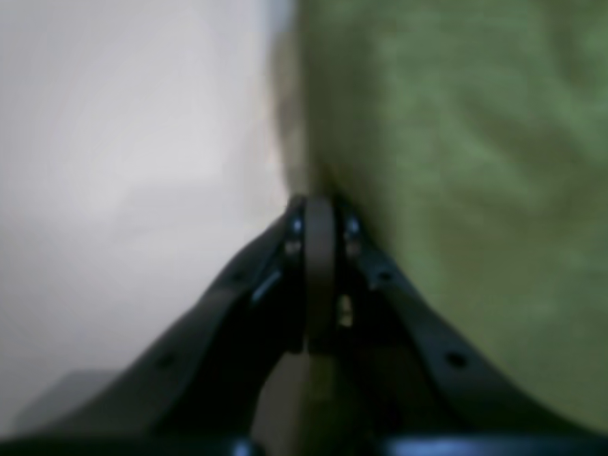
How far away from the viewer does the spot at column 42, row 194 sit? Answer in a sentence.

I'd say 10.1 cm.

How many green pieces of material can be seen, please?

There is one green piece of material in view.

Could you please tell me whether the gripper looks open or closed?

It looks closed.

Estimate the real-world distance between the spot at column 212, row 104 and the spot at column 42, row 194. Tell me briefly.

About 5.2 cm, straight-line.

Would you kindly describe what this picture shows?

A blurry close-up shows a dark gripper pointing up from the bottom of the frame, with a pale, smooth surface on the left and a green, fabric-like material on the right.

